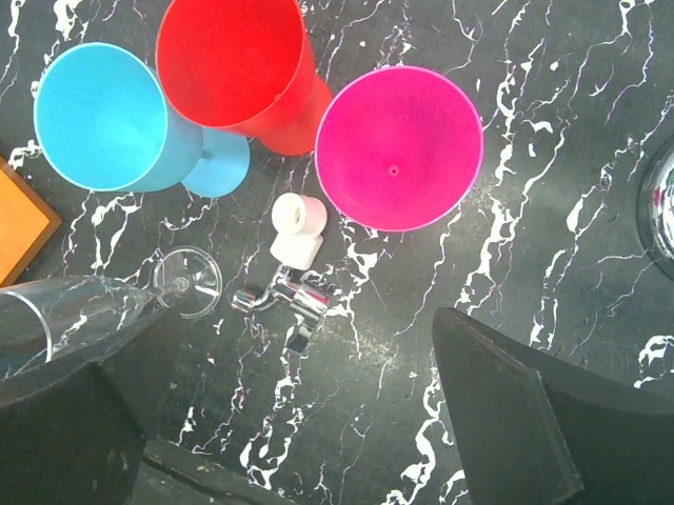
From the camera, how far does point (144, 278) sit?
1.412 ft

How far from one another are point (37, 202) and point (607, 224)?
0.509 m

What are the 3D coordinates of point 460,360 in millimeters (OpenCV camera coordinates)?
(33, 29, 123)

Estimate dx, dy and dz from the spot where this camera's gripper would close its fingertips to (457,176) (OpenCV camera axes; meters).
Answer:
(0.074, -0.061, 0.099)

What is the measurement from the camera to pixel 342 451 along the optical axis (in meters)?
0.420

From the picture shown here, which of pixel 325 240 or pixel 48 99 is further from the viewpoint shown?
pixel 325 240

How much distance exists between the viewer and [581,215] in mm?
381

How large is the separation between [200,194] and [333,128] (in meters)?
0.207

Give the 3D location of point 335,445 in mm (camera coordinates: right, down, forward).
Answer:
(-2, 179, 421)

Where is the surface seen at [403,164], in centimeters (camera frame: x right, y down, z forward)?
(4.7, -6.3, 33.1)

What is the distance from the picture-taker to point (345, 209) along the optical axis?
0.242 metres

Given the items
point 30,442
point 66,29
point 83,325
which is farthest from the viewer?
point 66,29

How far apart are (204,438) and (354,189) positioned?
0.304 meters

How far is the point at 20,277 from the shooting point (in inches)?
17.57

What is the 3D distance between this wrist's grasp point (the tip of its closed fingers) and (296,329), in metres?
0.274

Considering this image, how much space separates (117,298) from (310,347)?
0.603ft

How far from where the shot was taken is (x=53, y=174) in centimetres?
43.4

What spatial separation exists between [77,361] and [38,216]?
40.2 centimetres

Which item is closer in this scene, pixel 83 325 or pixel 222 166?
pixel 83 325

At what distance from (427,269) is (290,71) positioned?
19.6 centimetres

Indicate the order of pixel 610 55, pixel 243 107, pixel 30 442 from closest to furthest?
1. pixel 30 442
2. pixel 243 107
3. pixel 610 55

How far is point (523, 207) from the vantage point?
38.6cm

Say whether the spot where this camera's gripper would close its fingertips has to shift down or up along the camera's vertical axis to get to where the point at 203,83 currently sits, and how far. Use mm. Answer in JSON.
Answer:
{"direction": "up", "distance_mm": 124}

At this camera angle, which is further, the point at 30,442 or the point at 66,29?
the point at 66,29

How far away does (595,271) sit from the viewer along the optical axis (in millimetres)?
383

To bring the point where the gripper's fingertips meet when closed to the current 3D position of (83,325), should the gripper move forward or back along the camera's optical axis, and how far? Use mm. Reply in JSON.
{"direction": "forward", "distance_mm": 93}

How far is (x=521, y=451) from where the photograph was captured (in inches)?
3.48
